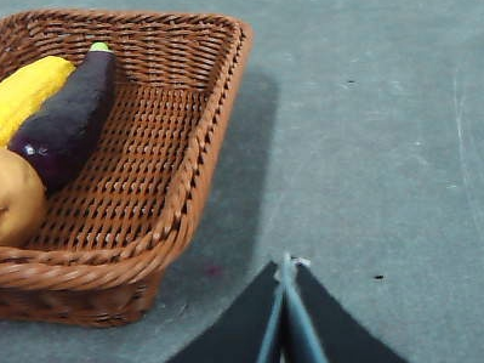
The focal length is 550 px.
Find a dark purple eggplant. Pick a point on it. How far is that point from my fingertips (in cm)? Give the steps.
Where the fingertips would meet: at (290, 272), depth ≈ 13.4 cm
Dark purple eggplant: at (58, 137), depth ≈ 30.9 cm
Forward = object depth - fingertip depth = 30.9 - 13.4 = 17.5 cm
Right of the fingertips ≈ -13.1 cm
Down from the fingertips ≈ -4.2 cm
Total distance = sqrt(forward^2 + right^2 + down^2) = sqrt(17.5^2 + (-13.1)^2 + (-4.2)^2) = 22.3 cm
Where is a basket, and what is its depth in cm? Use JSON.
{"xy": [120, 222], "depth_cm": 30.7}
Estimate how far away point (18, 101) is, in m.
0.339
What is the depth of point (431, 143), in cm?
41.0
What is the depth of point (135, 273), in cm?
21.3
